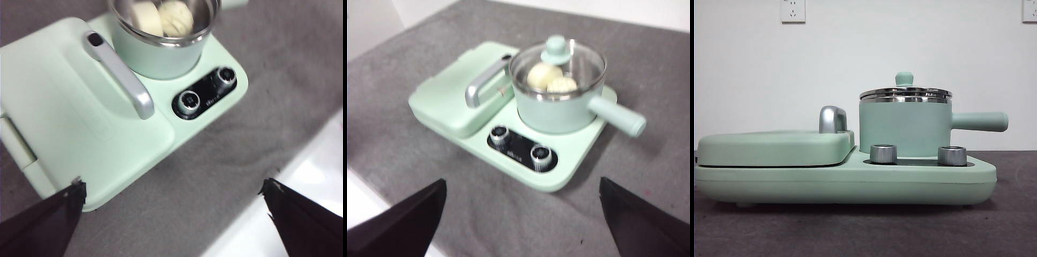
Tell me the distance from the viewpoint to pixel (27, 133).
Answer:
roughly 308 millimetres
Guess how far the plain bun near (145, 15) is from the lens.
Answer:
roughly 349 millimetres
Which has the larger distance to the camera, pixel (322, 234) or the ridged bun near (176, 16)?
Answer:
the ridged bun near (176, 16)
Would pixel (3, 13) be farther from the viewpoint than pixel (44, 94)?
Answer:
yes
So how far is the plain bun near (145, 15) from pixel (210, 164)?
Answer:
roughly 261 millimetres
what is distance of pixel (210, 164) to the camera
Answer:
roughly 428 millimetres
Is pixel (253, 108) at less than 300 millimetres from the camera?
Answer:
no
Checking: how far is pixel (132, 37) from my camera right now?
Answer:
roughly 325 millimetres
